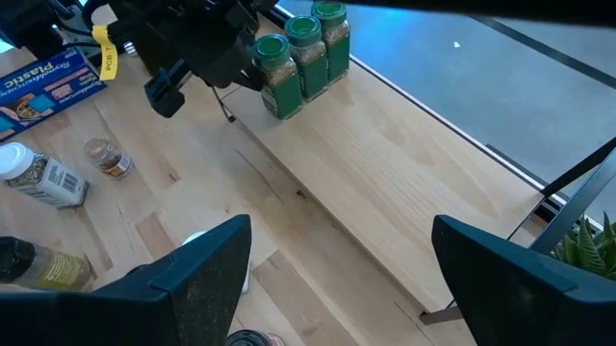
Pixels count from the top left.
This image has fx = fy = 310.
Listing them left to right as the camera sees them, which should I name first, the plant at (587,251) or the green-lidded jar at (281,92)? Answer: The green-lidded jar.
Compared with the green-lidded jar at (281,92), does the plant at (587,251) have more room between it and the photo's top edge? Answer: Yes.
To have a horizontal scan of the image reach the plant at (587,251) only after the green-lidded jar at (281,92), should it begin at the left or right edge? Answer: Left.
